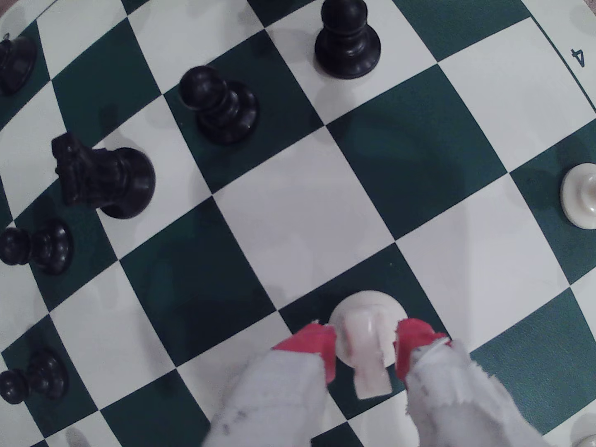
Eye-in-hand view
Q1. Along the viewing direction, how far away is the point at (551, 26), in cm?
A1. It's roughly 13.1 cm from the lens.

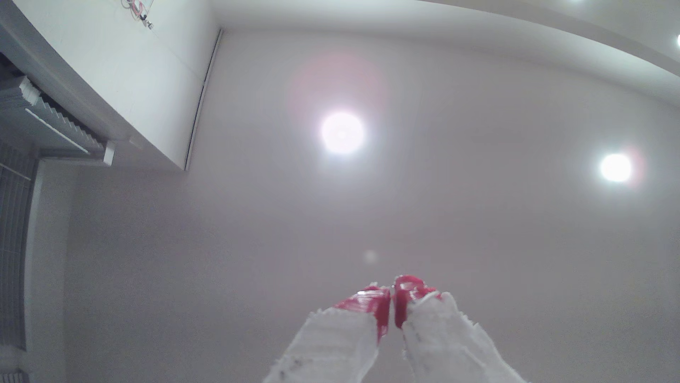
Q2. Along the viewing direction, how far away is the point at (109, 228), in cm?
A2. It's roughly 82.2 cm from the lens.

